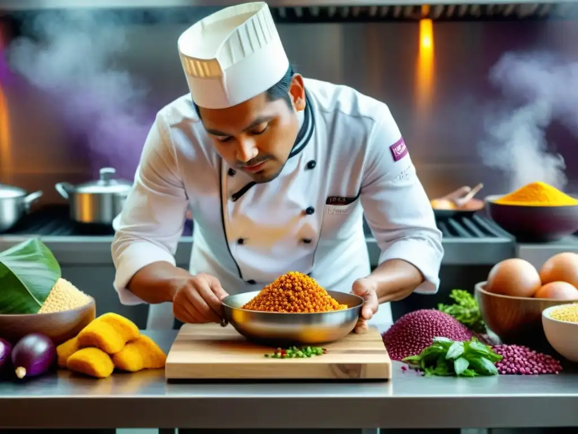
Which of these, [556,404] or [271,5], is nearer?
[556,404]

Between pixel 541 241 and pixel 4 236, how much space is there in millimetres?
1981

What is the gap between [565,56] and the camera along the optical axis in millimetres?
3305

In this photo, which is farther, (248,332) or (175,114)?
(175,114)

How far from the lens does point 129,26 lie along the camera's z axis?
333cm

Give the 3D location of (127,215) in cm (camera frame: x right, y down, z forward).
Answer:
(-42, 0, 196)

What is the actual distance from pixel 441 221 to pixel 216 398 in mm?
2044

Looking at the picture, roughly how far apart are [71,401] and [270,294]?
16.5 inches

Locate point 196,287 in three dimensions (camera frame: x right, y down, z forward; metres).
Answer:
(-0.19, 0.15, 1.57)

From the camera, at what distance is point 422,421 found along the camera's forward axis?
1296 millimetres

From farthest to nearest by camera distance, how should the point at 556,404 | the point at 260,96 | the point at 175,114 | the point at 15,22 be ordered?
the point at 15,22, the point at 175,114, the point at 260,96, the point at 556,404

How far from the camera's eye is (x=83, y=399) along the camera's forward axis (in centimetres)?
128

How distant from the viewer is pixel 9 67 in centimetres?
336

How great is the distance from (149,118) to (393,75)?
3.63 ft

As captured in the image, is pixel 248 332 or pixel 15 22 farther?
pixel 15 22

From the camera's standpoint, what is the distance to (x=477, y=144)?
3348 mm

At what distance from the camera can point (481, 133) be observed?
11.0 feet

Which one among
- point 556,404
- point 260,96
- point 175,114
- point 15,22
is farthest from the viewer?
point 15,22

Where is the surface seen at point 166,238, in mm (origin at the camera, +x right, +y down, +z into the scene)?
(-325, 56, 1987)

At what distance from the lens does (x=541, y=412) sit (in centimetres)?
129

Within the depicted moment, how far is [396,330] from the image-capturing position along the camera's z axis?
5.23ft

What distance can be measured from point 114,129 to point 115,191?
620 mm

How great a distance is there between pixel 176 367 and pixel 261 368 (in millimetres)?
154
